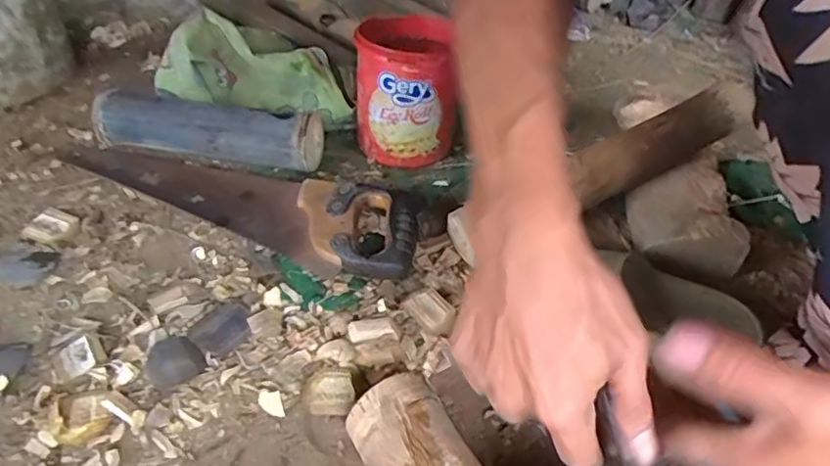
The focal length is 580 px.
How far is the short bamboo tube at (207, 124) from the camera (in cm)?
74.2
